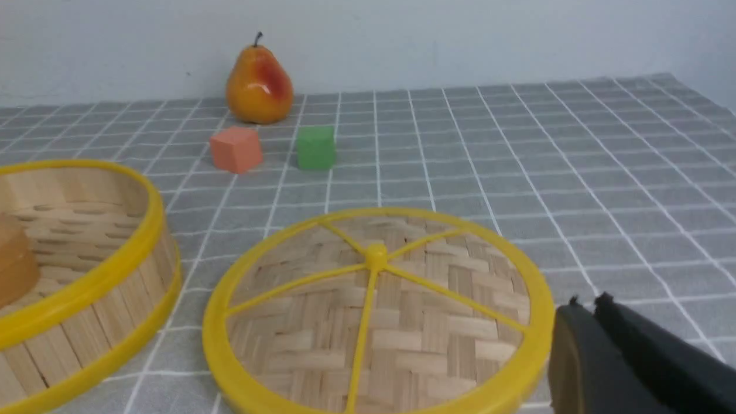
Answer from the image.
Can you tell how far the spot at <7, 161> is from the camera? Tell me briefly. Roughly 24.7 in.
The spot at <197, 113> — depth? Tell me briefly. It's roughly 28.7 in from the lens.
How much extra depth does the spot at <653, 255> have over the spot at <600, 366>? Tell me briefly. About 12.3 in.
